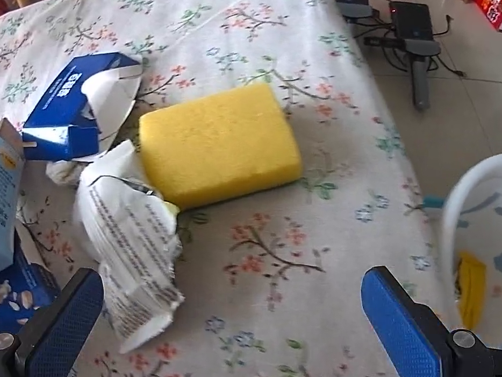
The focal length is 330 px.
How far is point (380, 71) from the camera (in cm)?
63.5
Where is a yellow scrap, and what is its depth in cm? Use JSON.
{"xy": [471, 290], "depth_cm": 28.8}
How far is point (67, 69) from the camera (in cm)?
23.9
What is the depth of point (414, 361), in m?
0.068
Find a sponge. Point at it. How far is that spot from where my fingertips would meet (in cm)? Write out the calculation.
Where the fingertips would meet: pixel (235, 270), depth ≈ 12.9 cm
Sponge: pixel (218, 145), depth ≈ 18.2 cm
Forward = object depth - fingertip depth = 18.2 - 12.9 = 5.3 cm
Right of the fingertips ≈ -0.9 cm
Down from the fingertips ≈ -5.5 cm
Straight-line distance = √(forward² + right² + down²) = √(5.3² + (-0.9)² + (-5.5)²) = 7.7 cm
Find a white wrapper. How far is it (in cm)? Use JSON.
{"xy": [129, 231], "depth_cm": 16.2}
